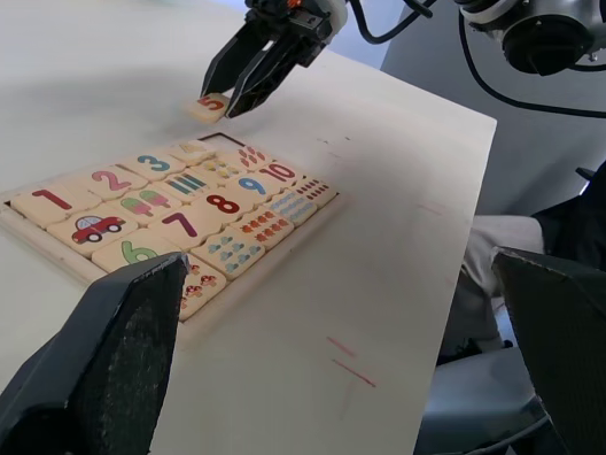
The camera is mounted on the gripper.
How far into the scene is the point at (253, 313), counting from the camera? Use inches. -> Roughly 8.3 in.
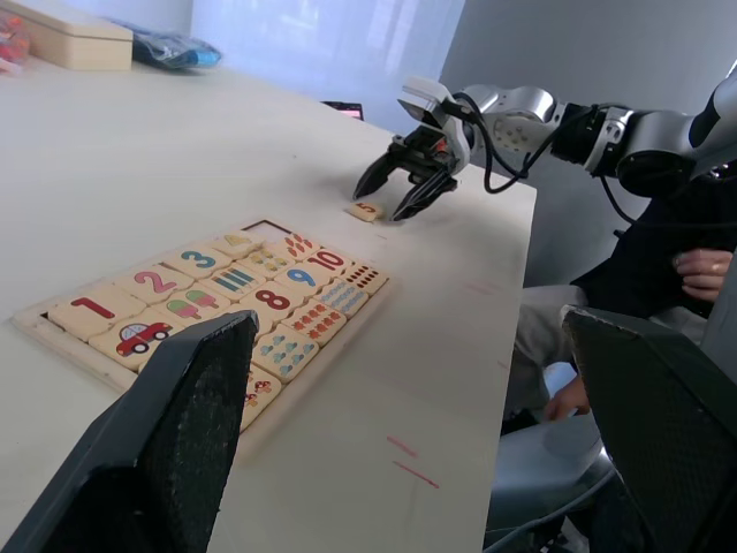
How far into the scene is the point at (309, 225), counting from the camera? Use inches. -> Roughly 15.3 in.
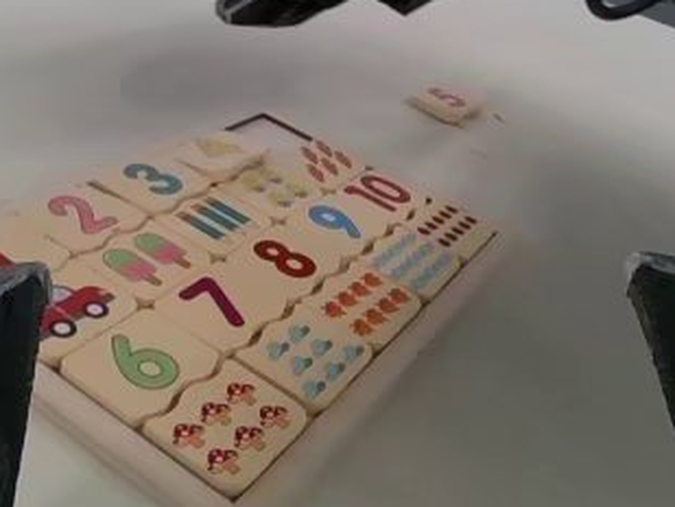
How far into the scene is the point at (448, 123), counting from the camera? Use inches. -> Roughly 17.0 in.
